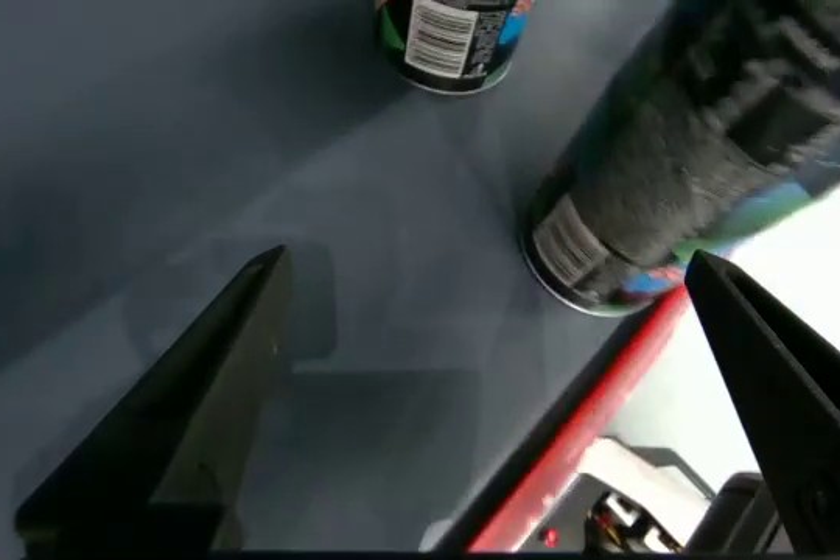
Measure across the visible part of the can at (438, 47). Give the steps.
Real span ≈ 5.7 cm
Endpoints: (380, 47), (515, 47)
Apparent span = 515 − 380 = 135 px
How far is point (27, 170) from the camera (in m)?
0.18
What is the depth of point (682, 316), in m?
0.22
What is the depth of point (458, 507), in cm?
16.8
